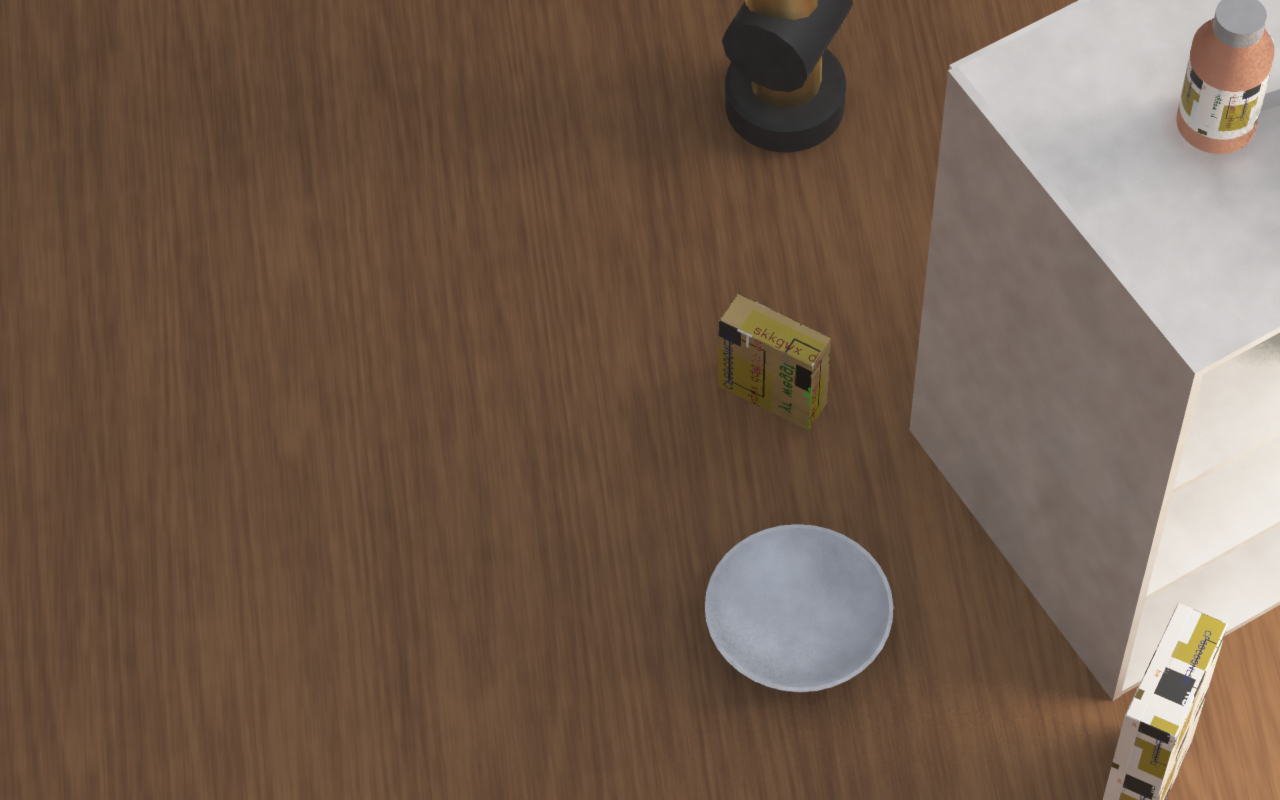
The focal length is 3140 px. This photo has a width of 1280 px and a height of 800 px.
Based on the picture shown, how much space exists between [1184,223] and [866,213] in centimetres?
56.3

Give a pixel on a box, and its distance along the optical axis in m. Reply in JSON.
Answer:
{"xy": [773, 361], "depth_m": 2.290}

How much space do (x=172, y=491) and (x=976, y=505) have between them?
592mm

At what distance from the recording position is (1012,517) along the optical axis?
2.234 metres

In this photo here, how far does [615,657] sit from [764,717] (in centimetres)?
11.6

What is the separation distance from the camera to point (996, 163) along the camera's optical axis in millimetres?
1967

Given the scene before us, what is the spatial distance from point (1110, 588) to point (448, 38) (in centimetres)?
75.6

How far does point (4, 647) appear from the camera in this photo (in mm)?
2262

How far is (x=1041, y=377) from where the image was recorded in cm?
206.4

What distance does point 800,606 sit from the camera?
2.263m

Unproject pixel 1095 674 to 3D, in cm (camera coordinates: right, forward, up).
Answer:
(32.3, 223.0, -19.5)

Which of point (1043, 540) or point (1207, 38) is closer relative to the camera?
point (1207, 38)

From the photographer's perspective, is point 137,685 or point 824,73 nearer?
point 137,685

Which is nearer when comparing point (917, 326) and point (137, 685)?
point (137, 685)

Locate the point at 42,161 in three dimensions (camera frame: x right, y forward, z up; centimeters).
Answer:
(-47.2, 248.5, 18.9)

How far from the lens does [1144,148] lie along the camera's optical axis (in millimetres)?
1935

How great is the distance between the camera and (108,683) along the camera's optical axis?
7.367ft

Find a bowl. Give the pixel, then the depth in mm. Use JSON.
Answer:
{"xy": [799, 608], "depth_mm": 2262}

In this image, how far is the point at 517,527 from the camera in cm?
230.6
